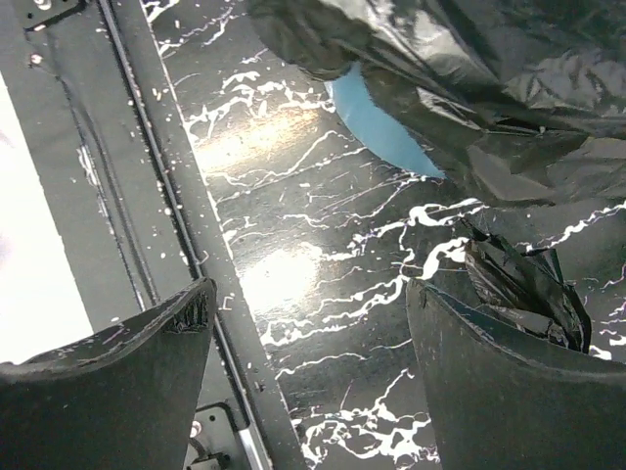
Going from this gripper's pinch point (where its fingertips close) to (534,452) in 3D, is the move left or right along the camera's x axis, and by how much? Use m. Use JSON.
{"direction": "right", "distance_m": 0.040}

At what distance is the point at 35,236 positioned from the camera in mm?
388

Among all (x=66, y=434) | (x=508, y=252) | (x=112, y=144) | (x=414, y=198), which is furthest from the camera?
(x=112, y=144)

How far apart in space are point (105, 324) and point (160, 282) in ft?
0.24

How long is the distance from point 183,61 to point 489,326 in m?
0.38

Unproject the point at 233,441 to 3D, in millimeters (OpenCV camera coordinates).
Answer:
(-80, 193, 363)

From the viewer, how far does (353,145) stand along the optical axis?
0.35 metres

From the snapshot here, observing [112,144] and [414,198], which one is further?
[112,144]

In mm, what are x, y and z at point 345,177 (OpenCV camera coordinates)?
(27, -57, 354)

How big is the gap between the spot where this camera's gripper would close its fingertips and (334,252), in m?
0.21

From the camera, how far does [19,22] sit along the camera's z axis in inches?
14.96

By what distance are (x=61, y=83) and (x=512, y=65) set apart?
0.44m

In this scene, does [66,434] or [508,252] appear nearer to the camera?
[66,434]

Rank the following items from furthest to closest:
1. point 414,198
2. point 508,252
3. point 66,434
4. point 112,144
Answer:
point 112,144, point 414,198, point 508,252, point 66,434

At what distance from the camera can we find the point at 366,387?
14.05 inches

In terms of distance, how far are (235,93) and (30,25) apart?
0.22 metres

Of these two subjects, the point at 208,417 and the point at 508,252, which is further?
the point at 208,417

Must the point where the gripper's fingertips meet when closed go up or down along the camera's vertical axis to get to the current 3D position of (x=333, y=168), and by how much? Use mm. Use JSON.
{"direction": "up", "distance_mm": 84}

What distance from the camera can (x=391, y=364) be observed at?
35.4cm

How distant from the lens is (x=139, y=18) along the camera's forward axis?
37.4 centimetres

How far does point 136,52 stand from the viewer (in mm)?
377

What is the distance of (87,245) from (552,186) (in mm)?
401

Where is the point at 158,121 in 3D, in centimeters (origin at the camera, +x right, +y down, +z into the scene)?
(-15.6, -11.6, 37.7)

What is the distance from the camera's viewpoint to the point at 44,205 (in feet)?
1.26

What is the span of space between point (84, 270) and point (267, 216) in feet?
0.64

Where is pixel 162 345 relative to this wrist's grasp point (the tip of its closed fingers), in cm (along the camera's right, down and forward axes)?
(-3.7, 0.7, -5.4)

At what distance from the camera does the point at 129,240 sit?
0.38 m
